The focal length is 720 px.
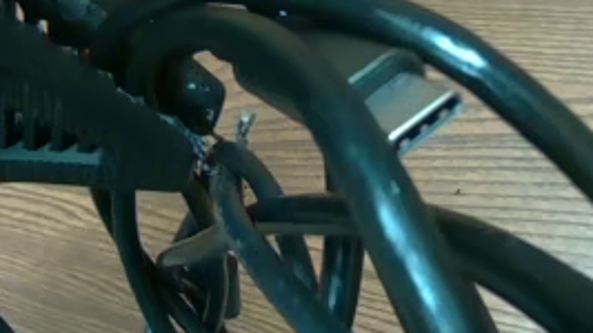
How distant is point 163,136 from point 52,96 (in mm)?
19

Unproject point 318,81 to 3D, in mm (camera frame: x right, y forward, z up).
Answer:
(3, 81, 10)

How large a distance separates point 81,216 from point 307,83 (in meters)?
0.459

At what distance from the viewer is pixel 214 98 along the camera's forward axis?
0.131 m

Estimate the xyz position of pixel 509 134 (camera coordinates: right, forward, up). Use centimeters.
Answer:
(12.3, 41.2, 1.9)

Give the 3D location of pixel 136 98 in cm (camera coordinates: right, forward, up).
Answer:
(-2.7, 12.3, 1.1)

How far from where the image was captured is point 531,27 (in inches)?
17.16

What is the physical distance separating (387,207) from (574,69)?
1.235 feet

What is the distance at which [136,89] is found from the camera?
0.125 metres

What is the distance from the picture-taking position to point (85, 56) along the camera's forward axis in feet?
0.411

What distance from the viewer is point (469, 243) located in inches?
3.14

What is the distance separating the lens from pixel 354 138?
0.253 ft

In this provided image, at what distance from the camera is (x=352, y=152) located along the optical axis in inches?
3.03

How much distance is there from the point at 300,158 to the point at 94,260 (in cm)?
15.8

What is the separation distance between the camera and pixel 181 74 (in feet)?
0.412

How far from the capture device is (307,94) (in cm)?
8.2

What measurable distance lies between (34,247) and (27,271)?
18mm
